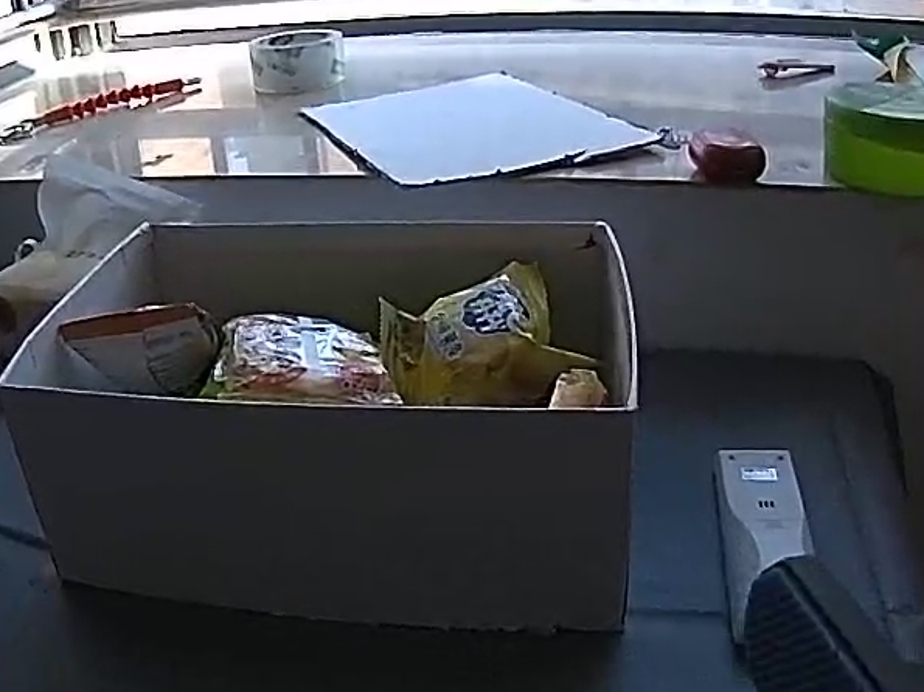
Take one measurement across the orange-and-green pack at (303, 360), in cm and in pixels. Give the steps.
Actual size ~ 8.1 cm
Edges: (220, 355), (386, 366)
Size in the image = sqrt((386 - 220)**2 + (366 - 355)**2) = 166 px
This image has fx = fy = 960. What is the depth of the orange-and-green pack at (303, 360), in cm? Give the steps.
Depth = focal length * actual size / size in the image = 960 * 8.1 / 166 = 46.8 cm
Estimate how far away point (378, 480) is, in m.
0.389
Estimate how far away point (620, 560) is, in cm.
38.2
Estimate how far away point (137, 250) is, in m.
0.588
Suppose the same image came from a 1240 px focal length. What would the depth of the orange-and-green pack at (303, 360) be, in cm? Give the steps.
Depth = focal length * actual size / size in the image = 1240 * 8.1 / 166 = 60.5 cm
